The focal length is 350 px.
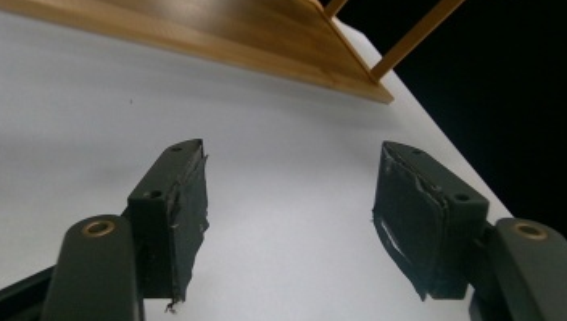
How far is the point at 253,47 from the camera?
1.079 feet

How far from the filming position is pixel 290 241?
0.20 meters

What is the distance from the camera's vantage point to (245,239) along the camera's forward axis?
0.18 meters

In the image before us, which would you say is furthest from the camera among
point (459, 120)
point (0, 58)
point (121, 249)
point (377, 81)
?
point (459, 120)

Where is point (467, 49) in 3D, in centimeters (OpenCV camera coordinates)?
(62.4, -37.6, 121.6)

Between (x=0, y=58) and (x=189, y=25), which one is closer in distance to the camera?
(x=0, y=58)

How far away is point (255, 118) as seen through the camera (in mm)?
261

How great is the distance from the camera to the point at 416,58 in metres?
1.32

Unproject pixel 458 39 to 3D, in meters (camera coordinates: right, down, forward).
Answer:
(0.601, -0.415, 1.234)

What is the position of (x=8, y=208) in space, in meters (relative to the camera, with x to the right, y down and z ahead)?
(-0.098, 0.017, 0.120)

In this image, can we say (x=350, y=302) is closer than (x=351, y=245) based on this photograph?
Yes

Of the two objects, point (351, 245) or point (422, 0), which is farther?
point (422, 0)

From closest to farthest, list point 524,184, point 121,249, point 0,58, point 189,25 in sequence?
1. point 121,249
2. point 0,58
3. point 189,25
4. point 524,184

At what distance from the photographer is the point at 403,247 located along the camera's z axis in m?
0.10

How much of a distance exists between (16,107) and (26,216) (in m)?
0.05

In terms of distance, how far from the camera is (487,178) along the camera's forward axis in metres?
1.19

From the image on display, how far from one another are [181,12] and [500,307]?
0.28m

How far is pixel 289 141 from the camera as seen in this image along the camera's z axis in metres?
0.27

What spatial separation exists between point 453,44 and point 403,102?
2.742 ft

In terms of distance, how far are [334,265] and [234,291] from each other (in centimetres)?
7.8

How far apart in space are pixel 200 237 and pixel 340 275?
0.449ft

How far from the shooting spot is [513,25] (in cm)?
114.0

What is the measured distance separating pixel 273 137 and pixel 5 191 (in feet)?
0.55
